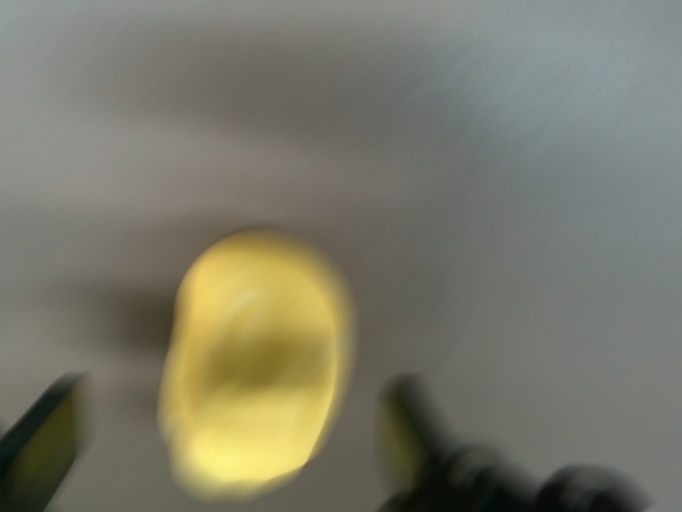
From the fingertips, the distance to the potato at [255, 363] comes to 3.5 cm.
